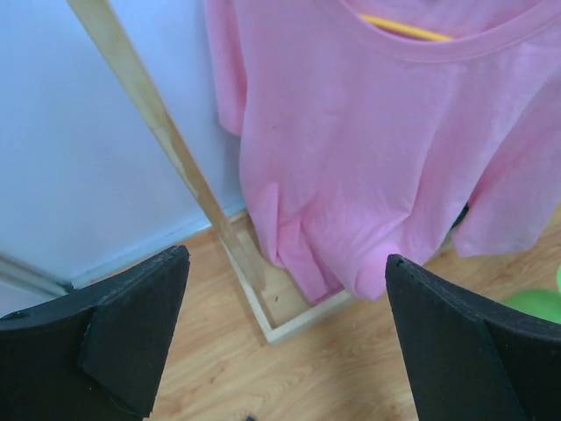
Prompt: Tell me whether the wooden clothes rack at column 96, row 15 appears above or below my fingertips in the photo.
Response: above

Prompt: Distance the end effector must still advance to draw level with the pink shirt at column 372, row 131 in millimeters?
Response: about 254 mm

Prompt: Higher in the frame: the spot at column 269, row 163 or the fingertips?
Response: the spot at column 269, row 163

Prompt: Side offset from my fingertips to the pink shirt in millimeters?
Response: right: 98 mm

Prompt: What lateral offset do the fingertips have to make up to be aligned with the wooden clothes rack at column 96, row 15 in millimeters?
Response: left: 103 mm

